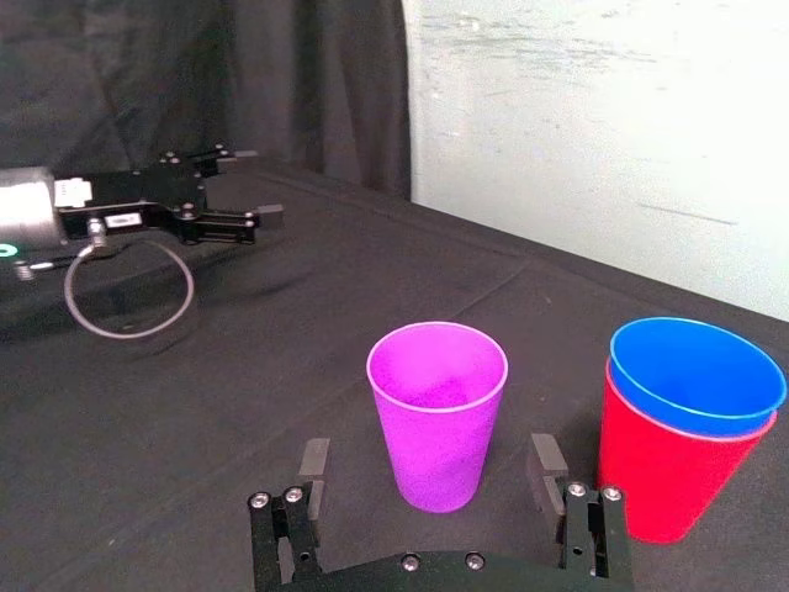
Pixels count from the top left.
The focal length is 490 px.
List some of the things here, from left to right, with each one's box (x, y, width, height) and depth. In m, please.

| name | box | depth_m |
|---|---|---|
| purple cup | [367, 322, 141, 191] | 0.264 |
| red cup | [598, 360, 179, 184] | 0.196 |
| blue cup | [610, 317, 177, 120] | 0.229 |

